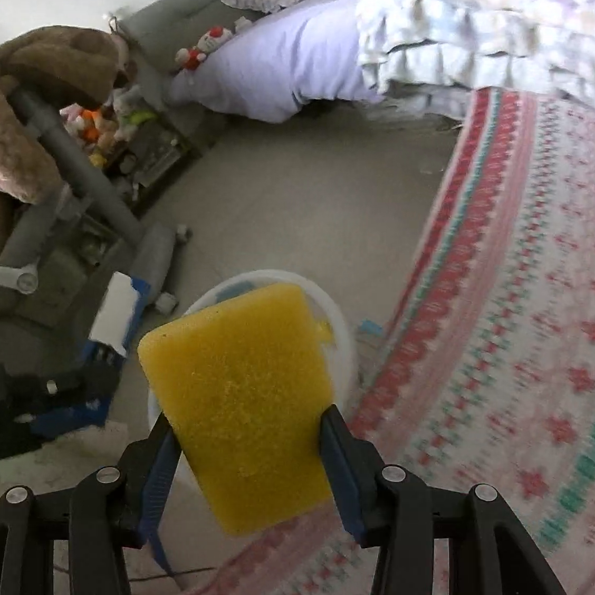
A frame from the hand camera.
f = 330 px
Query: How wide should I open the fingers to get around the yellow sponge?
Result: 5.4 cm
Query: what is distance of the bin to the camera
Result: 21.2 cm
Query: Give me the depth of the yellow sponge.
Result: 9.9 cm
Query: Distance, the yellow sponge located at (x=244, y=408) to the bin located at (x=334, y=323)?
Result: 13.0 cm
